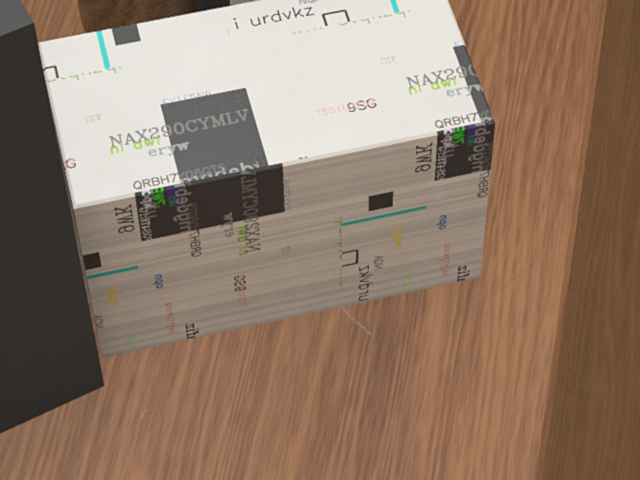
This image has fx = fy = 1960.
Query: Estimate the camera's range to the surface at column 59, row 32. In inches, please.
Result: 28
Query: Is the surface at column 215, row 293 nearer the camera than the surface at column 79, row 11, or is it the reverse?
Result: surface at column 215, row 293
Query: what's the real distance the surface at column 215, row 293 to the surface at column 79, row 11
In inches, please.
Result: 6
Query: Tell me the distance between the camera and the box at pixel column 268, row 162. In inches, please.
Result: 22
